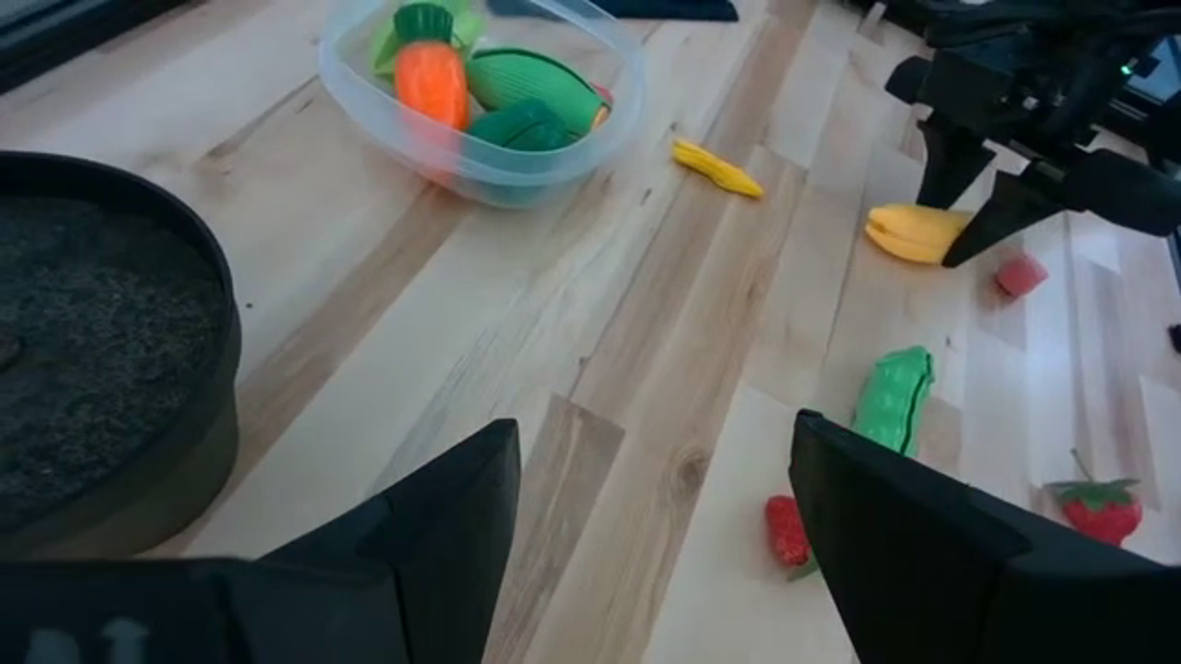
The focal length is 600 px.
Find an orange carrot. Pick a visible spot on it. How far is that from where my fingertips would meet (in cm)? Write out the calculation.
Where the fingertips would meet: pixel (651, 443), depth ≈ 11.0 cm
Orange carrot: pixel (432, 78), depth ≈ 31.9 cm
Forward = object depth - fingertip depth = 31.9 - 11.0 = 20.9 cm
Right of the fingertips ≈ -9.8 cm
Down from the fingertips ≈ -15.9 cm
Straight-line distance = √(forward² + right² + down²) = √(20.9² + (-9.8)² + (-15.9)²) = 28.0 cm
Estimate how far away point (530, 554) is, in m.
0.25
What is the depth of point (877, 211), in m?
0.41
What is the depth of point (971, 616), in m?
0.06
